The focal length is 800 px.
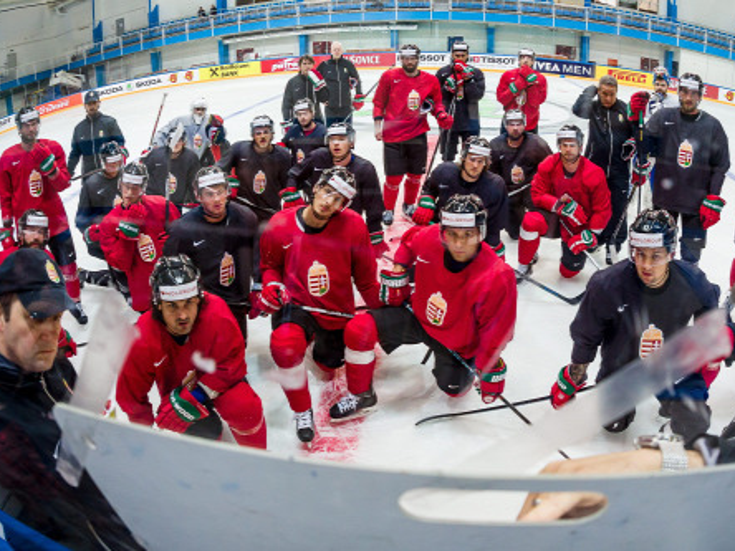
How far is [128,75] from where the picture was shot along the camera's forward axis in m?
5.54

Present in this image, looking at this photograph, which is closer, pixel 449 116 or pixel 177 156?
pixel 177 156

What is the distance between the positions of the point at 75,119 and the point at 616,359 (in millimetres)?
3281

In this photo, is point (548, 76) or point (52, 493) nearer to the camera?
point (52, 493)

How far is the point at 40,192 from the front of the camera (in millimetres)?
3821

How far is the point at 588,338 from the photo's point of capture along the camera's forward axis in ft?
10.5

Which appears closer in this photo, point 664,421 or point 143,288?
point 664,421

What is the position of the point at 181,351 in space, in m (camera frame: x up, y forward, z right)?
(-0.25, 2.61, -0.60)

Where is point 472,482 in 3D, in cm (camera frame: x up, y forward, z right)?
(-19, 73, 10)

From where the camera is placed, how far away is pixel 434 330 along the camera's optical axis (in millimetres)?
3558

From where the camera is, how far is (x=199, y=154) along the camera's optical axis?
5.72 meters

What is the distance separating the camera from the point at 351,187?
3.83 m

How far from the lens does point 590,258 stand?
5.34 metres

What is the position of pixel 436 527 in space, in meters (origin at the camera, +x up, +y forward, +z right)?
(-0.26, 0.82, 0.07)

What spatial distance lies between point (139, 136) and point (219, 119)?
4.63 ft

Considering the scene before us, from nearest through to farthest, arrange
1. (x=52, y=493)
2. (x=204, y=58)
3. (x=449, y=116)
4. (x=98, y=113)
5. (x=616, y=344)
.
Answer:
(x=52, y=493) < (x=616, y=344) < (x=98, y=113) < (x=449, y=116) < (x=204, y=58)

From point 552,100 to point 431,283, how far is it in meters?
8.97

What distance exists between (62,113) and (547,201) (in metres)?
3.14

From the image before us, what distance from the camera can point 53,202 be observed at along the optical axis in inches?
159

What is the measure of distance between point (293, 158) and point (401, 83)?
177cm

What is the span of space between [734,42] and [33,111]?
10.7ft

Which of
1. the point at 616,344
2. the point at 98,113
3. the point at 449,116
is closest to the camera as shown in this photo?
the point at 616,344

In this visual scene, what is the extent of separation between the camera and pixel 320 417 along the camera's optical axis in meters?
3.46
